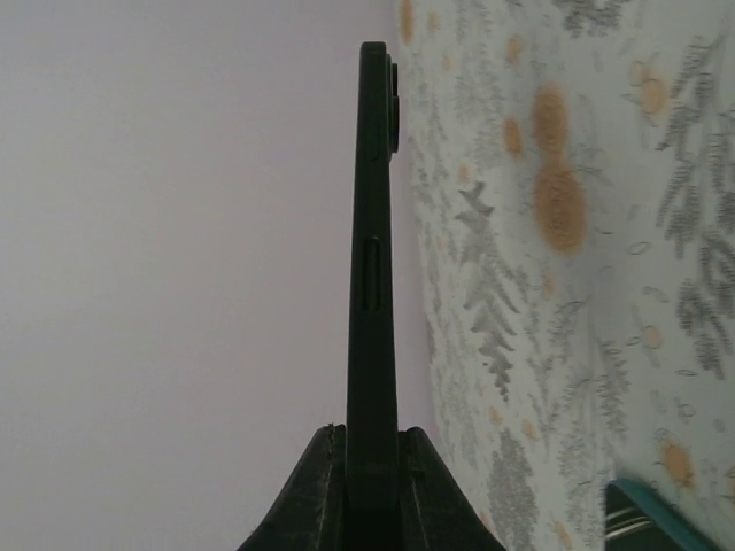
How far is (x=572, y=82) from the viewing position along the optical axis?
0.696 ft

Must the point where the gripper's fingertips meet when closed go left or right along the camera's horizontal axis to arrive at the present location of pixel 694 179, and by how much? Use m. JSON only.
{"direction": "right", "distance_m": 0.104}

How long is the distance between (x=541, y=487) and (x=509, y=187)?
0.620 ft

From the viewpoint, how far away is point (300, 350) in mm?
522

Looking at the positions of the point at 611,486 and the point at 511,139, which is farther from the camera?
the point at 511,139

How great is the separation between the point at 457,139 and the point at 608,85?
0.550 feet

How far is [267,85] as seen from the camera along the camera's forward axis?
44.9cm

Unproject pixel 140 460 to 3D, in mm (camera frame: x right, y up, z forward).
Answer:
(-239, -195, 517)

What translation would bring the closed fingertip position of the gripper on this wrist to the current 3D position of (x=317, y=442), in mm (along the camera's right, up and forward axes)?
(-9, 7, -13)

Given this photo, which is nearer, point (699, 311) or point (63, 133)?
point (699, 311)

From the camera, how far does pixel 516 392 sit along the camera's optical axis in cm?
32.7

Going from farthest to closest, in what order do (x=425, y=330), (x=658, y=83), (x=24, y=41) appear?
(x=425, y=330), (x=24, y=41), (x=658, y=83)

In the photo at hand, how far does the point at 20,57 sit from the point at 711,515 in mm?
539

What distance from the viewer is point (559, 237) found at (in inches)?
9.61

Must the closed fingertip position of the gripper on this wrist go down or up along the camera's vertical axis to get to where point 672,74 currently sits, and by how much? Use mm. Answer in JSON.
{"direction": "up", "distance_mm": 99}

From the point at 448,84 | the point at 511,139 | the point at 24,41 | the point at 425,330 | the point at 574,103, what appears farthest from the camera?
the point at 425,330

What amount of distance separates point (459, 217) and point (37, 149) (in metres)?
0.37

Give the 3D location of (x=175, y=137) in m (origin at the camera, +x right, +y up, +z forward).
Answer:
(-0.173, 0.124, 0.443)

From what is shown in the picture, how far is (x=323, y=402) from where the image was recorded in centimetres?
54.3

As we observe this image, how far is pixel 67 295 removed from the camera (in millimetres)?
460

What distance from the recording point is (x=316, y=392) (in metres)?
0.54

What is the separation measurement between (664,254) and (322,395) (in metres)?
0.42

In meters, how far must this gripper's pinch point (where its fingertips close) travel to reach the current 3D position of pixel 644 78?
0.16

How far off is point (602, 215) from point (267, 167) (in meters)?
0.33

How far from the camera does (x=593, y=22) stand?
193 millimetres

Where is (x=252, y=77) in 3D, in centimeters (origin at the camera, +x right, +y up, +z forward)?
(-10.4, 17.8, 44.4)

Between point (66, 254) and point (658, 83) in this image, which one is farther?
point (66, 254)
